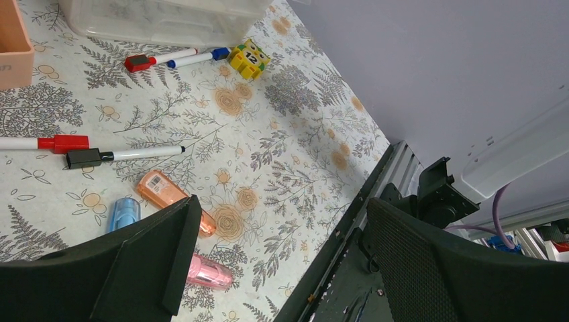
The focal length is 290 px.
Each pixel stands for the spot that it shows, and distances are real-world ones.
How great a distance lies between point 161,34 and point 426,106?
0.60 m

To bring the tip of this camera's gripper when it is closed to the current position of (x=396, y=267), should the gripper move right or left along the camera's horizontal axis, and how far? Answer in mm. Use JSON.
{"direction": "right", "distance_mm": 44}

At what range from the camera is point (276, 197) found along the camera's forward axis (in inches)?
14.83

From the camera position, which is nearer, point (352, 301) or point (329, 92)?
point (352, 301)

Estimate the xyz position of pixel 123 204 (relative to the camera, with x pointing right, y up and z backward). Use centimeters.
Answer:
(-13.8, -3.5, -24.4)

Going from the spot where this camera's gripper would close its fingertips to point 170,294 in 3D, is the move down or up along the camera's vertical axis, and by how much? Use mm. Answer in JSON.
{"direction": "down", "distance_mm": 32}

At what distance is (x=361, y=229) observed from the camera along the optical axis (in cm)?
45.8

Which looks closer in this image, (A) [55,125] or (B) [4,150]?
(B) [4,150]

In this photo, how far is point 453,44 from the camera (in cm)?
61.7

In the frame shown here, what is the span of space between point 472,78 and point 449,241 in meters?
0.69

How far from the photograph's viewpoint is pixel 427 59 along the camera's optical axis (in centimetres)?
65.2

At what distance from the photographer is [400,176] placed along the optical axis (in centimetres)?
64.1

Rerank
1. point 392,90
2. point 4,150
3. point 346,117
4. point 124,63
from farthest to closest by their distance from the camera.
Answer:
point 392,90 → point 346,117 → point 124,63 → point 4,150

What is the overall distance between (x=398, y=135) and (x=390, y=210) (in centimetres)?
69.4

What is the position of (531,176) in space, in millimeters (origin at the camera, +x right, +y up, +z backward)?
(556, -27, -646)

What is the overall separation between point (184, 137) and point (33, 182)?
5.55 inches

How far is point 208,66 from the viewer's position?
1.325 ft

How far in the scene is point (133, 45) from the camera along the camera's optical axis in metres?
0.34

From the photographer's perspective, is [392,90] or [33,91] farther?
[392,90]

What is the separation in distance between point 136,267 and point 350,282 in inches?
14.12

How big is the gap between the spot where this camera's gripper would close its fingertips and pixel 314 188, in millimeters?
288

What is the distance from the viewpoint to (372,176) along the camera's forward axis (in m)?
0.56

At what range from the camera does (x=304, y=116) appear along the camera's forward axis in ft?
1.66

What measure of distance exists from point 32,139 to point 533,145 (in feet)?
1.62

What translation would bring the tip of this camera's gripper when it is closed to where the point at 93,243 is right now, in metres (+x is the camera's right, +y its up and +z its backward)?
(-0.055, -0.005, 0.065)

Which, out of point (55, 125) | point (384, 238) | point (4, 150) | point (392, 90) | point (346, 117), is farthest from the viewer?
point (392, 90)

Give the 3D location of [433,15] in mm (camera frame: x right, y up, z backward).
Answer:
(316, 319, -611)
